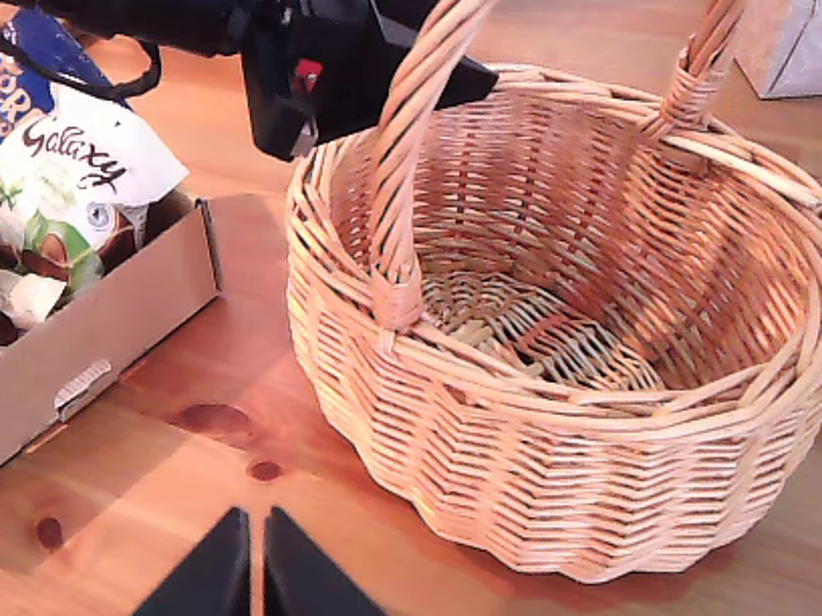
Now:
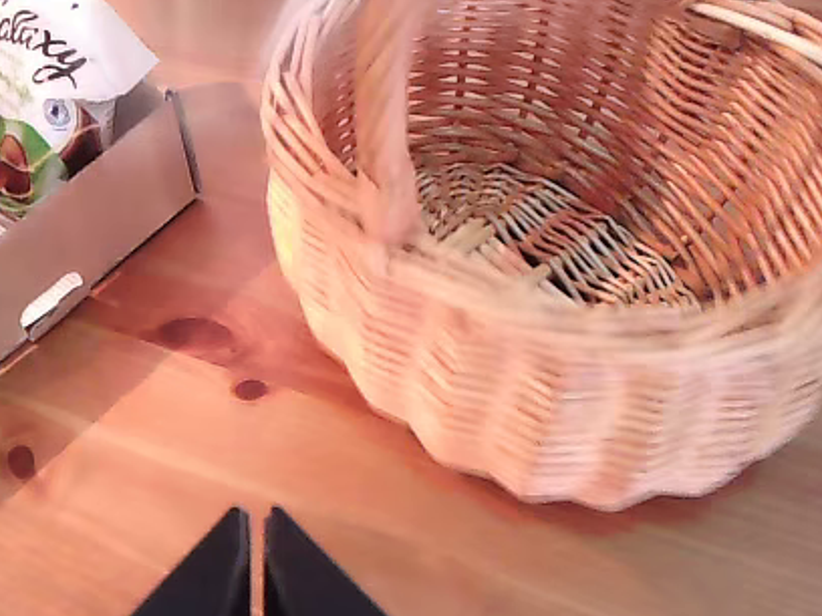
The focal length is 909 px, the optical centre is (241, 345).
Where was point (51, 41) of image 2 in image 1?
[95, 153]
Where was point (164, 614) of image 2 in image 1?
on the gripper
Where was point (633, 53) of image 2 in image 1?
[615, 178]
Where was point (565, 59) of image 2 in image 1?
[554, 182]
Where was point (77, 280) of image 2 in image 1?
[106, 367]
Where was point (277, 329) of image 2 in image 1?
[291, 415]
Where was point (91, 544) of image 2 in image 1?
[113, 611]
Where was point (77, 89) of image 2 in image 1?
[116, 195]
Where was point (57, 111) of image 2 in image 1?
[98, 214]
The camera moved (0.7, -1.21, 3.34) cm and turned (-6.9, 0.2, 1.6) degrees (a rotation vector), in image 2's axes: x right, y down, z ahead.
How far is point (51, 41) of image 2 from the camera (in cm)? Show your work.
Same point in image 1: (95, 153)
Lens distortion: small
Without the rotation = (95, 153) rotated by (6.9, -0.2, -1.6) degrees = (80, 39)
Shift in x = 80 - 51 = 29 px
Pixels from centre = 80 - 241 = -161 px
Depth = (focal length * move right - pixels from centre * move ahead) / shift = (909 * 0.7 - (-161) * 3.34) / 29 = (636.3 - (-537.74)) / 29 = 1174.04 / 29 = 40.5 cm
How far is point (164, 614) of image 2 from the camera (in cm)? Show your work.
Same point in image 1: it moves with the camera, so can't triangulate
Depth: about 9.7 cm
